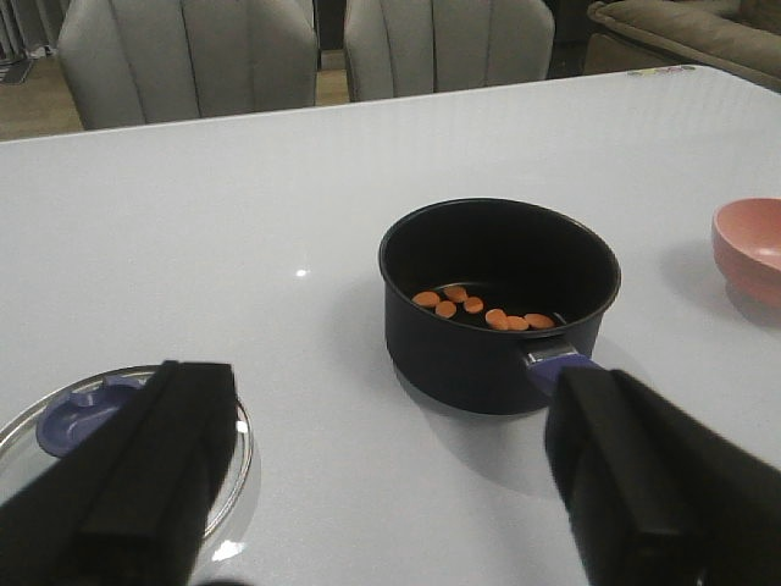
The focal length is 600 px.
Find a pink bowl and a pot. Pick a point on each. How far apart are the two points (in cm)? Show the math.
Pink bowl: at (747, 226), depth ~ 55.2 cm
Pot: at (519, 255), depth ~ 49.3 cm
Offset across the image ~ 22.2 cm
Depth offset = 55.2 - 49.3 = 5.9 cm
Distance = sqrt(offset across the image**2 + depth offset**2) = sqrt(22.2**2 + 5.9**2) = 23.0 cm
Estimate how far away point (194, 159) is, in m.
0.74
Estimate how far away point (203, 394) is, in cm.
9.6
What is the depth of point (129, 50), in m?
1.14
